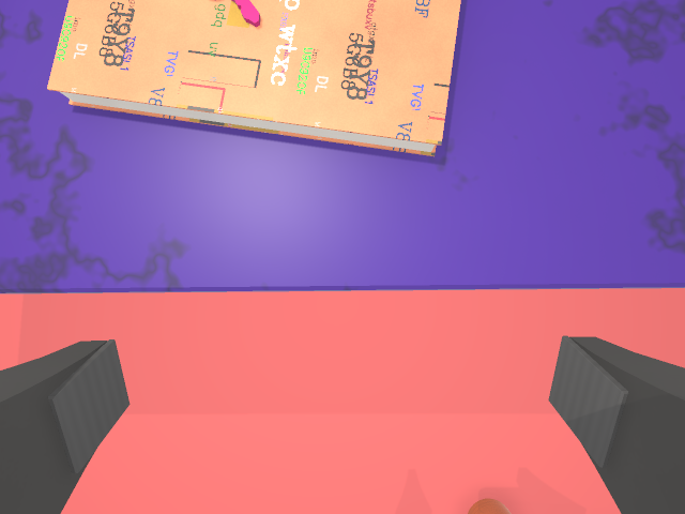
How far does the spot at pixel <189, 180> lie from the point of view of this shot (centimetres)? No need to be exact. Roughly 18 cm.
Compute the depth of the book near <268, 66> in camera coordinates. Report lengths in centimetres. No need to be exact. 17 cm.
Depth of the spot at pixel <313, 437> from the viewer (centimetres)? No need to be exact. Roughly 76 cm from the viewpoint.
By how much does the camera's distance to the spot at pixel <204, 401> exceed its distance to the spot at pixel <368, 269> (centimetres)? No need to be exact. Approximately 59 cm.
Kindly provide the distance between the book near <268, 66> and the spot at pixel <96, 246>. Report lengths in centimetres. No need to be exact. Approximately 12 cm.
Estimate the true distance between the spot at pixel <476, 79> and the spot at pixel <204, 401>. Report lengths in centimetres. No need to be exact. Somewhere around 78 cm.
